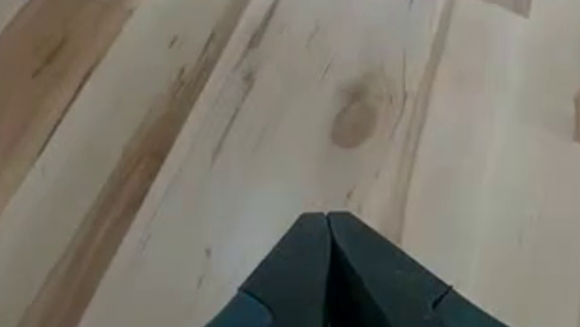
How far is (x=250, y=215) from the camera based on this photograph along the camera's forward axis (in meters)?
0.238

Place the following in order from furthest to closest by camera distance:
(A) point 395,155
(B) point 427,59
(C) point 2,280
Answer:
(B) point 427,59
(A) point 395,155
(C) point 2,280

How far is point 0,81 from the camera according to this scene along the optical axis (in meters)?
0.241

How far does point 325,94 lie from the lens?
10.58 inches

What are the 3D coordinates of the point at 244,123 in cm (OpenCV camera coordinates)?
(-1.9, -1.7, 25.5)

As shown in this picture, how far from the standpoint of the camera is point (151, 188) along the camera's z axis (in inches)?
9.22

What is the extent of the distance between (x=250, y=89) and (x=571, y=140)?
151 mm

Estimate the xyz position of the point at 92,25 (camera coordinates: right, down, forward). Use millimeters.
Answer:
(-86, -60, 260)

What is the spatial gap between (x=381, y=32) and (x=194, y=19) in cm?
8.9

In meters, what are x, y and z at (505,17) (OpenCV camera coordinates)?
(0.110, -0.075, 0.310)

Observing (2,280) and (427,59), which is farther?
(427,59)

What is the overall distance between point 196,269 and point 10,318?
2.54 inches

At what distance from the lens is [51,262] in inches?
8.47

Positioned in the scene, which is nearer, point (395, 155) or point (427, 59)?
point (395, 155)

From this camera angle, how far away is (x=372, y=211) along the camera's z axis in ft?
0.814

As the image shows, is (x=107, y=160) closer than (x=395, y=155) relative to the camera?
Yes

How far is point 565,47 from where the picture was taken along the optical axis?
0.309 m

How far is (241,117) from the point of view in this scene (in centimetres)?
25.5

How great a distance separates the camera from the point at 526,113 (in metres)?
0.285

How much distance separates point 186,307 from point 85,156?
0.070 metres

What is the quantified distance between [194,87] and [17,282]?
0.103 metres

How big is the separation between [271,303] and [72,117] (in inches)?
7.60

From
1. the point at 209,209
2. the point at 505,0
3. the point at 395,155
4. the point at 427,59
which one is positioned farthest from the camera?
the point at 505,0
